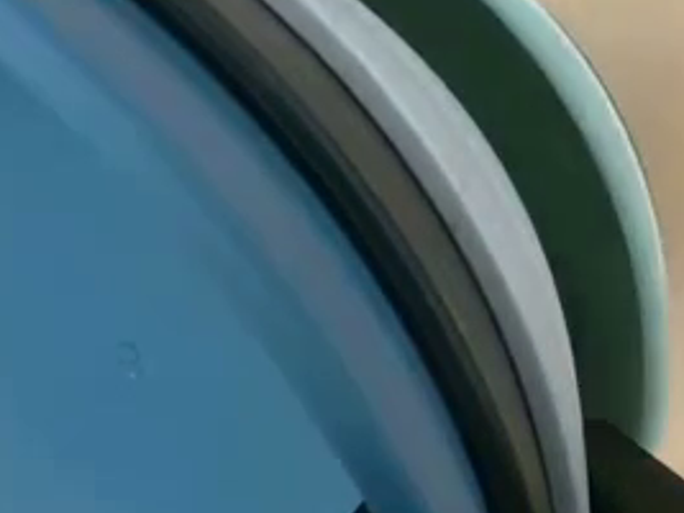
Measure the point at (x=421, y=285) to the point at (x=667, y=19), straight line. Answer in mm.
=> 170 mm.
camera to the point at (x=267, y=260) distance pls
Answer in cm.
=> 6.2 cm.
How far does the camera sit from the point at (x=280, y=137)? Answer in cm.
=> 6.8 cm.
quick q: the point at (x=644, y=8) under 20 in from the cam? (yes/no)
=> Yes.
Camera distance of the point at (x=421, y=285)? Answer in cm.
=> 6.9 cm.
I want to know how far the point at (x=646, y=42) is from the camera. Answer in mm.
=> 210 mm.
